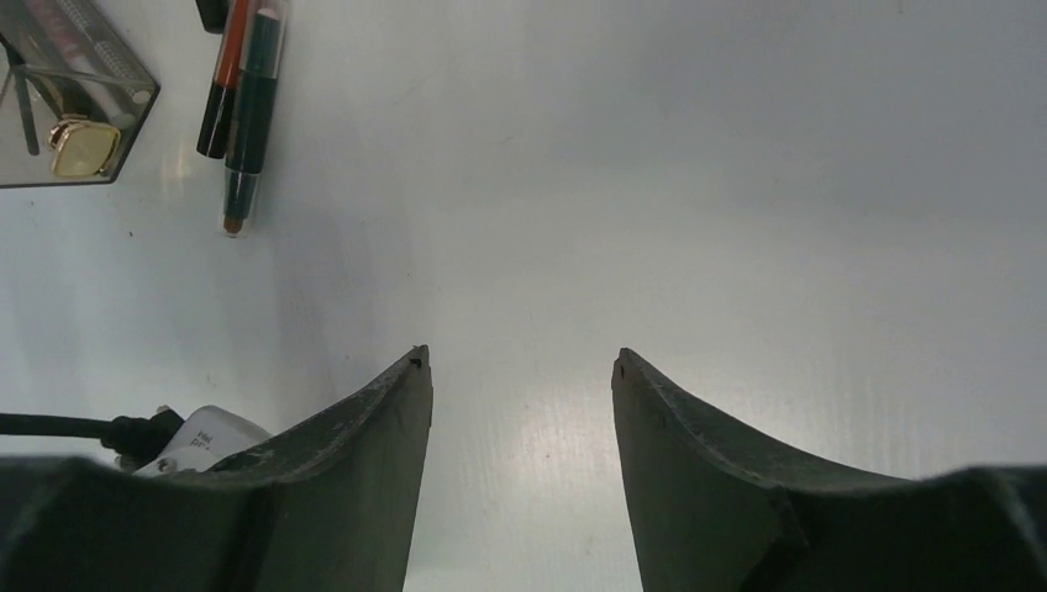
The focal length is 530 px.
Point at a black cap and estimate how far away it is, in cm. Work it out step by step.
Position in the image: (212, 142)
Edges: (209, 157), (225, 87)
Span in pixels = √((225 - 209)² + (157 - 87)²) = 72 px
Actual span ≈ 3.7 cm
Distance from the camera = focal length · actual span / span in pixels = 530 · 3.7 / 72 = 27.2 cm
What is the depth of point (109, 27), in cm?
30.4
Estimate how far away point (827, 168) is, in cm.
18.2
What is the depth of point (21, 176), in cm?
28.2
